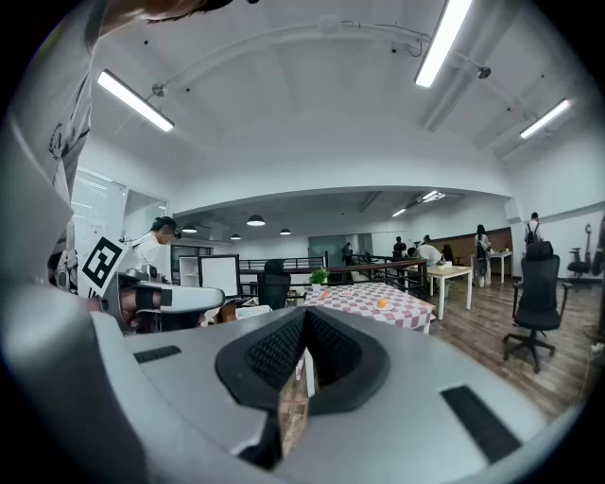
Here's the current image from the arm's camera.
Prompt: please estimate depth for the spot at column 267, row 155
Report lengths in m. Number only.
Response: 2.16

Prompt: Which lies at a shorter distance from the camera: the spot at column 302, row 169 or the spot at column 341, row 196?
Response: spot at column 302, row 169

Prompt: What is the distance between the camera and the spot at column 196, row 147 in m? Number only.
Response: 2.22

Prompt: Can you measure the spot at column 196, row 147 to the spot at column 267, row 155 in m? Number only.
Response: 1.70

Prompt: In the actual world, the spot at column 192, row 181 is how far from the spot at column 302, row 169 in m? Number only.
Response: 2.09

Prompt: Find the distance between the spot at column 238, row 175 and the camera. Report lengths in m. Number only.
Response: 2.14

Prompt: how far apart the spot at column 341, row 196 and the spot at column 238, row 175
Report lengths in m. Number only.
Response: 4.89

